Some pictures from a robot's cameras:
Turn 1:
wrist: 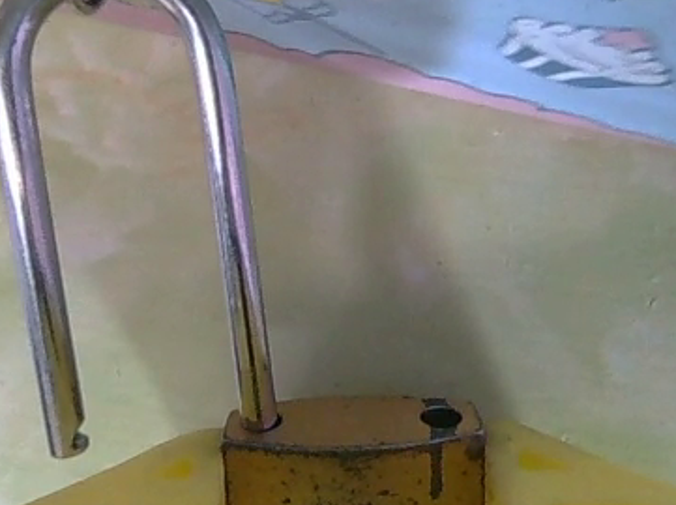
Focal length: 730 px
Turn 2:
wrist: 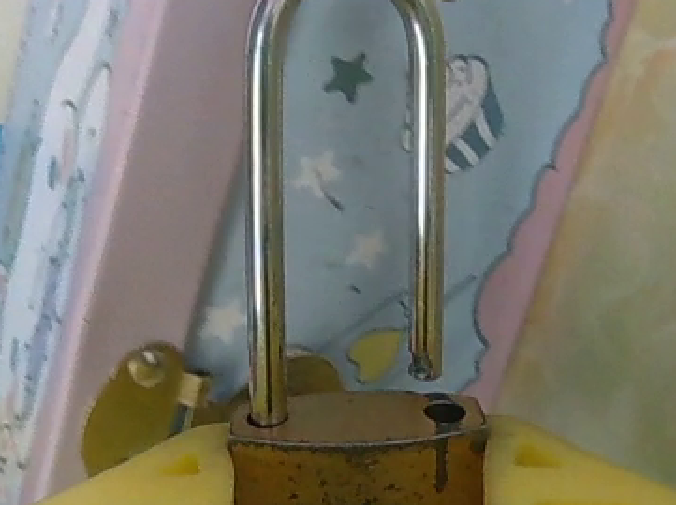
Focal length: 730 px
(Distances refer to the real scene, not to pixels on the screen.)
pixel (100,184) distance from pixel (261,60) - 28 millimetres
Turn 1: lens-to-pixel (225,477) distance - 83 millimetres
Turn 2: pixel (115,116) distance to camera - 89 millimetres
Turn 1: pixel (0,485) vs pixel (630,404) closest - pixel (630,404)
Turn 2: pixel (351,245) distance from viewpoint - 105 millimetres
